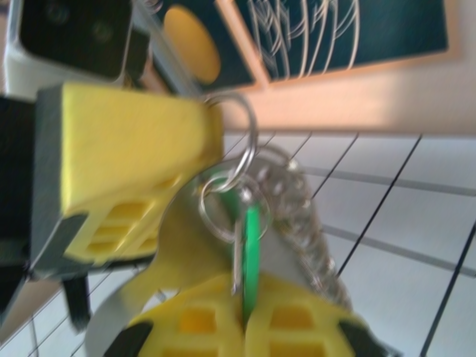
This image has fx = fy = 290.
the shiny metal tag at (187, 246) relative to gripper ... 1.7 centimetres to the left; 1.7 centimetres up; 0.0 centimetres back.
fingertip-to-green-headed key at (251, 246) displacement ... 0.1 centimetres to the right; 3.1 centimetres up; 1.7 centimetres back.
